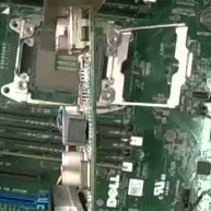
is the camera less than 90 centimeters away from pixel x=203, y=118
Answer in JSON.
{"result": true}
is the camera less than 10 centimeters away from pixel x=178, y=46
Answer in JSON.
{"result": false}
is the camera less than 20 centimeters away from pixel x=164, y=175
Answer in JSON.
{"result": false}
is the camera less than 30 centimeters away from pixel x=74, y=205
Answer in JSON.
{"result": true}
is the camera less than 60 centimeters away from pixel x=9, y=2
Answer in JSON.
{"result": true}
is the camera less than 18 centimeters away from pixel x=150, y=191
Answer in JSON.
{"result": false}
